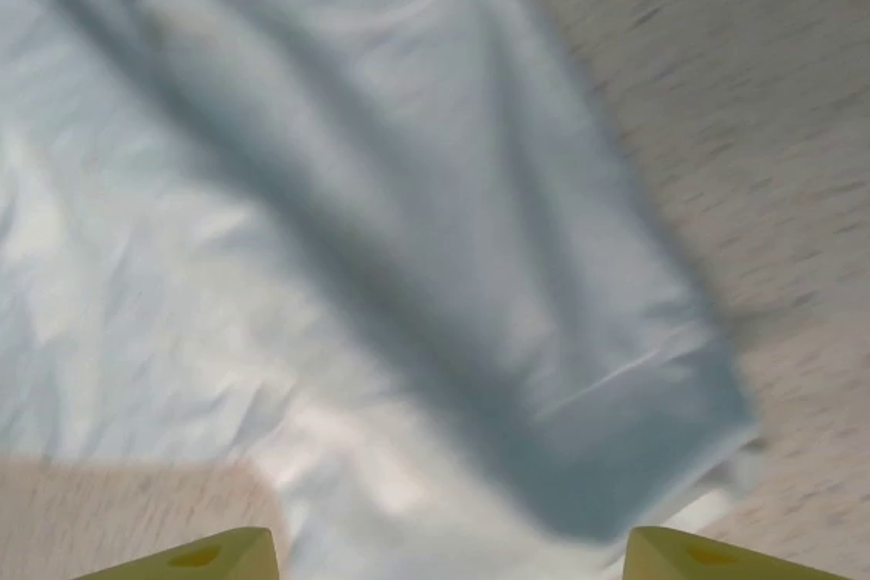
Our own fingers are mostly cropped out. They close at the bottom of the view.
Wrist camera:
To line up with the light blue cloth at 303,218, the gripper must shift left.
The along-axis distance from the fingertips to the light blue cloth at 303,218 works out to 7 inches.
